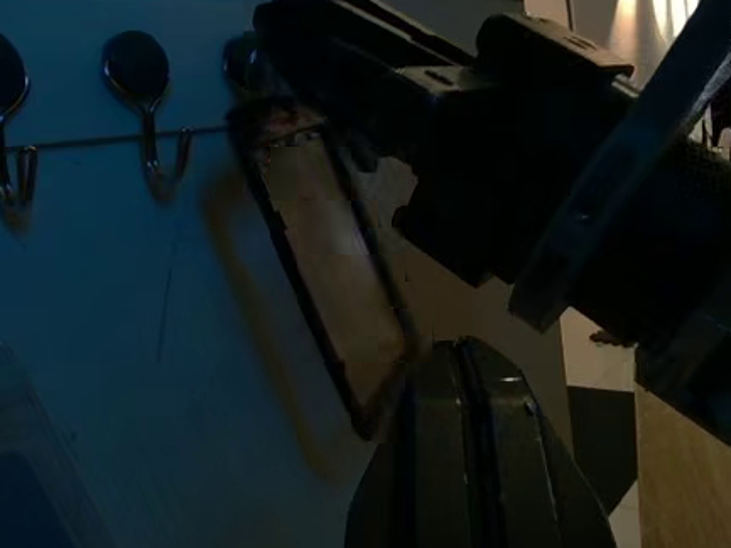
From the lens, pixel column 495, row 370 is about 0.09 meters away.
A string stretched from pixel column 495, row 370 to pixel column 527, row 542 would measure 0.03 meters.
The distance from pixel column 367, row 0 to pixel column 638, row 167 is 0.09 meters.
From the camera's viewpoint, the farther of pixel column 527, row 542 and pixel column 723, row 171 is pixel column 723, row 171.
The distance from the camera to pixel column 522, row 386 is 0.09 meters.
